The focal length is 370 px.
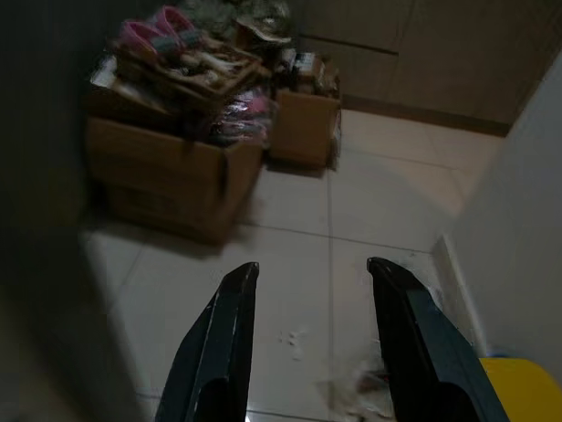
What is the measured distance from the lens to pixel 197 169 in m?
0.92

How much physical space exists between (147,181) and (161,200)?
67 mm

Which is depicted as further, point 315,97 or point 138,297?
point 315,97

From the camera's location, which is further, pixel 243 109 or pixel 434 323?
pixel 243 109

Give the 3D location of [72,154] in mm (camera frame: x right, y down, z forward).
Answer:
(-528, -142, 929)

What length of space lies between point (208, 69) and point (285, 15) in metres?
0.55

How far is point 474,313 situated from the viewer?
3.123ft

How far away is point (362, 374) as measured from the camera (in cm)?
88.8

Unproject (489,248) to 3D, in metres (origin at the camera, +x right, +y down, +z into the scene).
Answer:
(0.530, 0.096, 0.936)

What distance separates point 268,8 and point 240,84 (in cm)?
59.1

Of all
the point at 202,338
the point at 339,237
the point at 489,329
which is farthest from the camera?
the point at 339,237

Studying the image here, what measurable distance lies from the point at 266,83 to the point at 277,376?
0.88 m

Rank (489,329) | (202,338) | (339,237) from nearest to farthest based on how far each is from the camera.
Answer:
1. (202,338)
2. (489,329)
3. (339,237)

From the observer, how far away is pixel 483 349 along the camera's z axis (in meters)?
0.89

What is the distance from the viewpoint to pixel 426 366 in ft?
0.23

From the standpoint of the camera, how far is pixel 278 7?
137.5 centimetres

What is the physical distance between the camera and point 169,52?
91.5 cm

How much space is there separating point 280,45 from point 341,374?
3.338 feet

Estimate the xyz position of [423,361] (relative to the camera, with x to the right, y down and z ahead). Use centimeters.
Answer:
(2.8, 2.9, 7.2)

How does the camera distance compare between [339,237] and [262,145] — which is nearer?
[262,145]

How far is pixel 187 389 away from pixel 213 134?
0.93 m

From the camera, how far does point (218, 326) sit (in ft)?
0.26

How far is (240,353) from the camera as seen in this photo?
8.0cm
